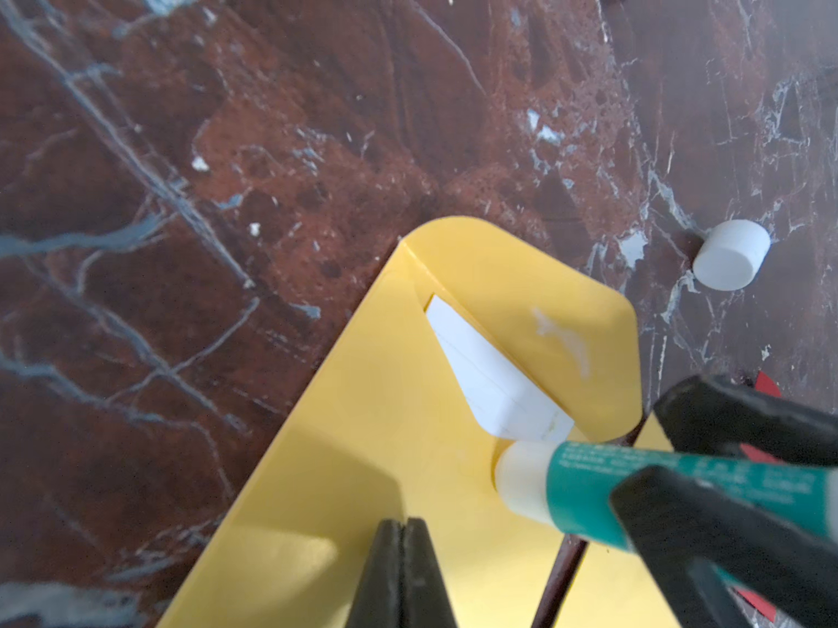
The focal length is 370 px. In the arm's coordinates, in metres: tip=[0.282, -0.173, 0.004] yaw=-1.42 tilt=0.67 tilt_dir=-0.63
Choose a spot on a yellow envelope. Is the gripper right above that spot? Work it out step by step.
Yellow envelope: pixel (361, 434)
Spot straight below the gripper: (392, 529)
Offset right in the image ≈ -0.008 m
Offset up in the image ≈ 0.026 m
Image right, in the arm's axes = (cos(yaw), sin(yaw)) = (cos(-1.42), sin(-1.42)) = (0.150, -0.989)
Image up, in the arm's axes = (-sin(yaw), cos(yaw)) = (0.989, 0.150)
Move = offset right × image right + offset up × image up = -0.008 × (0.150, -0.989) + 0.026 × (0.989, 0.150) = (0.025, 0.012) m
New position = tip + move = (0.282, -0.173) + (0.025, 0.012) = (0.307, -0.161) m
Length of the move = √(0.025² + 0.012²) = 0.028 m
Lined up (within 0.02 m)? 0.028 ≥ 0.02, so no
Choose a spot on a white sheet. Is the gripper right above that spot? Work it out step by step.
White sheet: pixel (481, 372)
Spot straight below the gripper: (392, 529)
Offset right in the image ≈ 0.031 m
Offset up in the image ≈ 0.038 m
Image right, in the arm's axes = (cos(yaw), sin(yaw)) = (cos(-1.42), sin(-1.42)) = (0.150, -0.989)
Image up, in the arm's axes = (-sin(yaw), cos(yaw)) = (0.989, 0.150)
Move = offset right × image right + offset up × image up = 0.031 × (0.150, -0.989) + 0.038 × (0.989, 0.150) = (0.042, -0.025) m
New position = tip + move = (0.282, -0.173) + (0.042, -0.025) = (0.324, -0.198) m
Length of the move = √(0.042² + (-0.025)²) = 0.049 m
Lined up (within 0.02 m)? 0.049 ≥ 0.02, so no
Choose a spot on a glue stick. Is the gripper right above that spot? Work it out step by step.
Glue stick: pixel (589, 492)
Spot straight below the gripper: (392, 529)
Offset right in the image ≈ 0.037 m
Offset up in the image ≈ 0.014 m
Image right, in the arm's axes = (cos(yaw), sin(yaw)) = (cos(-1.42), sin(-1.42)) = (0.150, -0.989)
Image up, in the arm's axes = (-sin(yaw), cos(yaw)) = (0.989, 0.150)
Move = offset right × image right + offset up × image up = 0.037 × (0.150, -0.989) + 0.014 × (0.989, 0.150) = (0.019, -0.034) m
New position = tip + move = (0.282, -0.173) + (0.019, -0.034) = (0.301, -0.207) m
Length of the move = √(0.019² + (-0.034)²) = 0.039 m
Lined up (within 0.02 m)? 0.039 ≥ 0.02, so no
